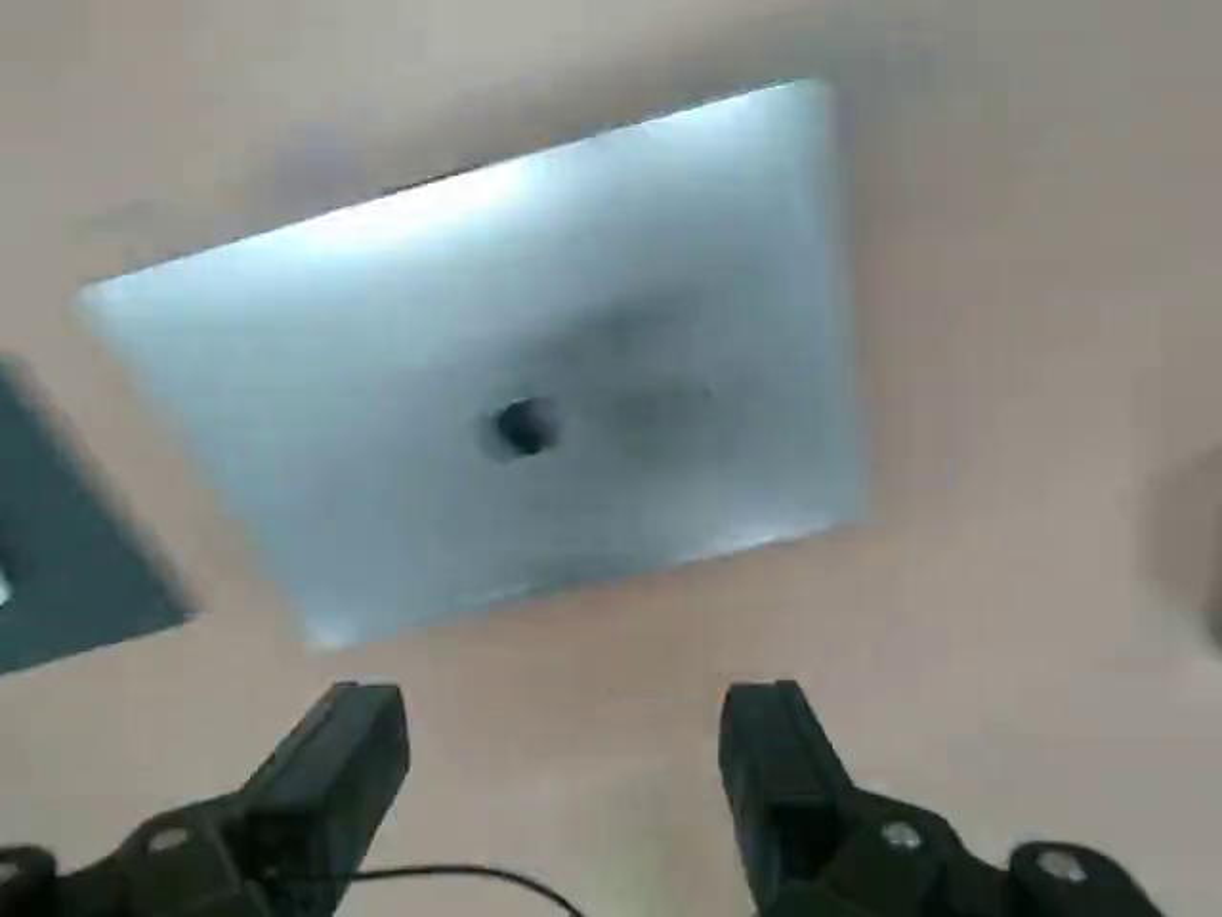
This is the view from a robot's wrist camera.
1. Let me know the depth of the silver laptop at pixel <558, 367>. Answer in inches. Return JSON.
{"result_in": 13.2}
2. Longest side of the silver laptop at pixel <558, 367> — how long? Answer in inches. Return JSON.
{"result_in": 12.1}
